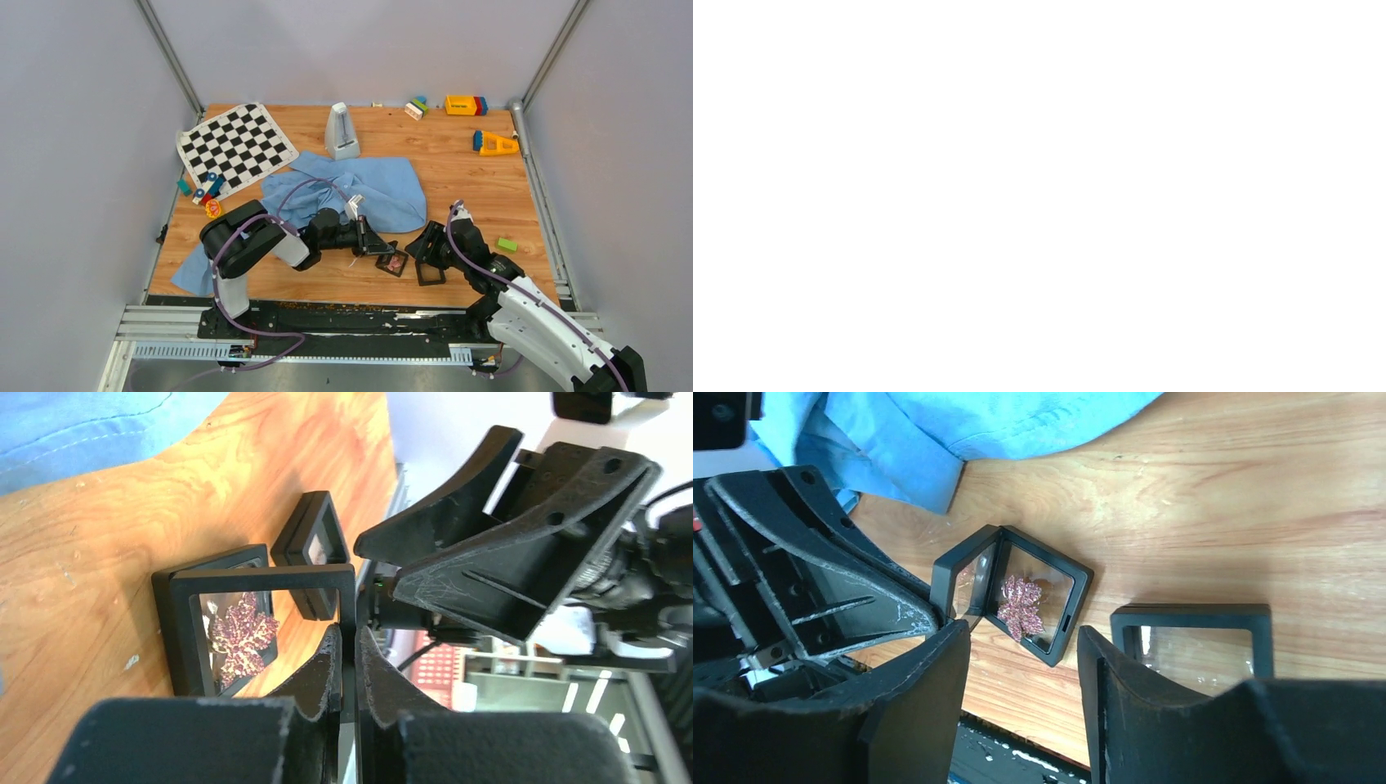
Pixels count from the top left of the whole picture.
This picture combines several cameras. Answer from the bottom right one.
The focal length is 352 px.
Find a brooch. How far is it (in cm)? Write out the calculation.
Pixel: (1021, 606)
Endpoints: (1017, 578), (1020, 638)
Size in pixels = sqrt((1020 - 1017)**2 + (638 - 578)**2) = 60 px
Real size ~ 4.0 cm
Distance = focal length * real size / size in pixels = 352 * 4.0 / 60 = 23.5 cm
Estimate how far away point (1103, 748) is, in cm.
8.4
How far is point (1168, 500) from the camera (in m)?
0.172
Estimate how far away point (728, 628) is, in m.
0.177
